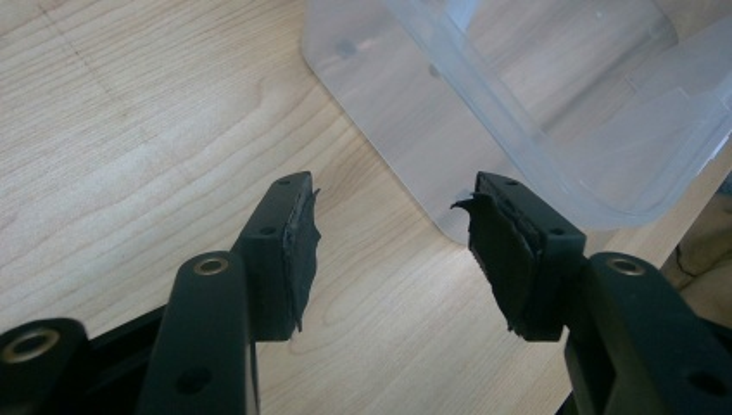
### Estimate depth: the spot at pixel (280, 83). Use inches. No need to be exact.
9 in

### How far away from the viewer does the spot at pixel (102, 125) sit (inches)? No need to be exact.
7 in

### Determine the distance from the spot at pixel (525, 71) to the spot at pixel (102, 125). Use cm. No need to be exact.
27 cm

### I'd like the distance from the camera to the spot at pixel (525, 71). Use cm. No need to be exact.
27 cm

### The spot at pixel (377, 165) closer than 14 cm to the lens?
no

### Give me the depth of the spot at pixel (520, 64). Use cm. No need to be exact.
27 cm

